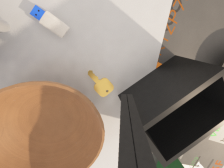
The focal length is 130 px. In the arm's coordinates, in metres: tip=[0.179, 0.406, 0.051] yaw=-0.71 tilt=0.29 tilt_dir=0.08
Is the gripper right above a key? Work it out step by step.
Key: at (101, 84)
Where the gripper would land: (113, 78)
Offset right in the image ≈ -0.018 m
Offset up in the image ≈ -0.008 m
Image right, in the arm's axes = (cos(yaw), sin(yaw)) = (cos(-0.71), sin(-0.71)) = (0.758, -0.652)
Image up, in the arm's axes = (-sin(yaw), cos(yaw)) = (0.652, 0.758)
Move = offset right * image right + offset up * image up = -0.018 * (0.758, -0.652) + (-0.008) * (0.652, 0.758) = (-0.019, 0.006) m
Target = tip + move = (0.179, 0.406) + (-0.019, 0.006) = (0.160, 0.412) m
Length of the move = sqrt((-0.019)^2 + 0.006^2) = 0.01992 m
Lined up (within 0.02 m)? 0.01992 < 0.02, so yes
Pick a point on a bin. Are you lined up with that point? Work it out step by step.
Bin: at (189, 116)
Where the gripper would land: (113, 78)
Offset right in the image ≈ 0.092 m
Offset up in the image ≈ -0.043 m
Image right, in the arm's axes = (cos(yaw), sin(yaw)) = (cos(-0.71), sin(-0.71)) = (0.758, -0.652)
Image up, in the arm's axes = (-sin(yaw), cos(yaw)) = (0.652, 0.758)
Move = offset right * image right + offset up * image up = 0.092 * (0.758, -0.652) + (-0.043) * (0.652, 0.758) = (0.042, -0.093) m
Target = tip + move = (0.179, 0.406) + (0.042, -0.093) = (0.221, 0.313) m
Length of the move = sqrt(0.042^2 + (-0.093)^2) = 0.102 m
Lined up (within 0.02 m)? 0.102 >= 0.02, so no
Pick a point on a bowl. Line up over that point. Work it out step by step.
Bowl: at (37, 131)
Where the gripper would land: (113, 78)
Offset right in the image ≈ -0.109 m
Offset up in the image ≈ -0.070 m
Image right, in the arm's axes = (cos(yaw), sin(yaw)) = (cos(-0.71), sin(-0.71)) = (0.758, -0.652)
Image up, in the arm's axes = (-sin(yaw), cos(yaw)) = (0.652, 0.758)
Move = offset right * image right + offset up * image up = -0.109 * (0.758, -0.652) + (-0.070) * (0.652, 0.758) = (-0.128, 0.018) m
Target = tip + move = (0.179, 0.406) + (-0.128, 0.018) = (0.051, 0.424) m
Length of the move = sqrt((-0.128)^2 + 0.018^2) = 0.129 m
Already lined up (within 0.02 m)? 0.129 >= 0.02, so no
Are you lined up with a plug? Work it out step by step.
Plug: at (50, 21)
Where the gripper would land: (113, 78)
Offset right in the image ≈ -0.074 m
Offset up in the image ≈ 0.076 m
Image right, in the arm's axes = (cos(yaw), sin(yaw)) = (cos(-0.71), sin(-0.71)) = (0.758, -0.652)
Image up, in the arm's axes = (-sin(yaw), cos(yaw)) = (0.652, 0.758)
Move = offset right * image right + offset up * image up = -0.074 * (0.758, -0.652) + 0.076 * (0.652, 0.758) = (-0.007, 0.106) m
Target = tip + move = (0.179, 0.406) + (-0.007, 0.106) = (0.172, 0.512) m
Length of the move = sqrt((-0.007)^2 + 0.106^2) = 0.106 m
Lined up (within 0.02 m)? 0.106 >= 0.02, so no
